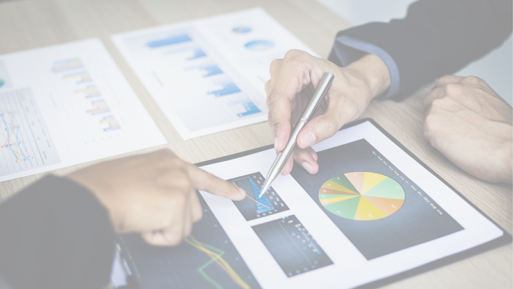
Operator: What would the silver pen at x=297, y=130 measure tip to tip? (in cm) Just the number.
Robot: 13.9
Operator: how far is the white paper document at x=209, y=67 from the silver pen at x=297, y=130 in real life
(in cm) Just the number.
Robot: 24.9
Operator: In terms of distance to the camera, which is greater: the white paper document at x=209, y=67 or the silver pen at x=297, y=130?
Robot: white paper document
